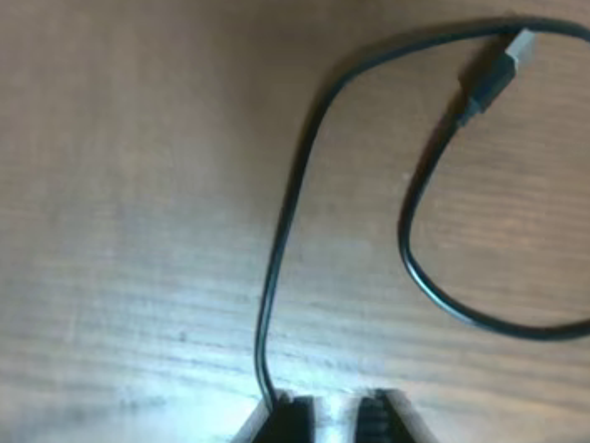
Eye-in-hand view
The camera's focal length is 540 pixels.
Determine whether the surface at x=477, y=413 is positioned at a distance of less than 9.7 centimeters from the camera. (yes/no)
no
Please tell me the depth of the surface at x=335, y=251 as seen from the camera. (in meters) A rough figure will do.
about 0.22 meters
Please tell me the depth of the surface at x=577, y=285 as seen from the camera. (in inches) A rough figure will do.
about 9 inches
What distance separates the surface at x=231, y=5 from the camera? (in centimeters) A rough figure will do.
about 21 centimeters
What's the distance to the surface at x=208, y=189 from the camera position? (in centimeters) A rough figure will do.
about 21 centimeters
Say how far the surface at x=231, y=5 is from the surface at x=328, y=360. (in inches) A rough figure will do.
about 6 inches
